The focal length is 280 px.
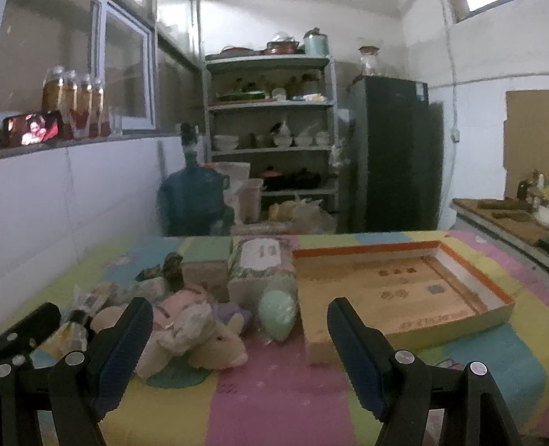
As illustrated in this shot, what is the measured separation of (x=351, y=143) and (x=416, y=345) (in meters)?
2.19

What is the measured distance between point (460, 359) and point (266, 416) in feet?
0.71

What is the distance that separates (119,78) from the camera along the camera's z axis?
2.919 feet

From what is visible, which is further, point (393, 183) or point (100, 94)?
point (393, 183)

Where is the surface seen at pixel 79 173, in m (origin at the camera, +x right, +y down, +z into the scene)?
(-0.469, -0.124, 0.545)

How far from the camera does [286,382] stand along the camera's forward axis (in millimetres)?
238

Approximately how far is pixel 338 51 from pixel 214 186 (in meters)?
1.93

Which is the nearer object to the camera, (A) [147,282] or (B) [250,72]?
(A) [147,282]

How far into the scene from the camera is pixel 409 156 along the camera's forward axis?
6.244ft

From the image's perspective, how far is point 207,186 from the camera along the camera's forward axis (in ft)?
3.69

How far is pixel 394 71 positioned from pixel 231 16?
1600 mm

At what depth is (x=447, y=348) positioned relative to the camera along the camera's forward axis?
0.25m

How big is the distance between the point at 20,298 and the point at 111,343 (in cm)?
47.7

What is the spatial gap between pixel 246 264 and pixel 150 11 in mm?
1476

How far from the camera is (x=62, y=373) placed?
0.180 ft

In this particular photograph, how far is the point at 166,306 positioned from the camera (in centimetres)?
29.6

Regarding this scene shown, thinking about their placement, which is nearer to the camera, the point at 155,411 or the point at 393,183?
the point at 155,411

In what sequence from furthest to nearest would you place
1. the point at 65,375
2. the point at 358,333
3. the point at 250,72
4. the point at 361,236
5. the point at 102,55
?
the point at 250,72 → the point at 102,55 → the point at 361,236 → the point at 358,333 → the point at 65,375

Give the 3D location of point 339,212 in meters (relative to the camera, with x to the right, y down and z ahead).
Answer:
(0.571, -0.094, 2.372)

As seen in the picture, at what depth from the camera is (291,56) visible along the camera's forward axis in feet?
6.06

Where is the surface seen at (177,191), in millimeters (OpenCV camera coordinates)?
(-406, -134, 1109)

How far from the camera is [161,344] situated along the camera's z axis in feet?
0.71

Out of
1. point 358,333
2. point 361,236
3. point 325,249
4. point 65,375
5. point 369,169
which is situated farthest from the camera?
point 369,169
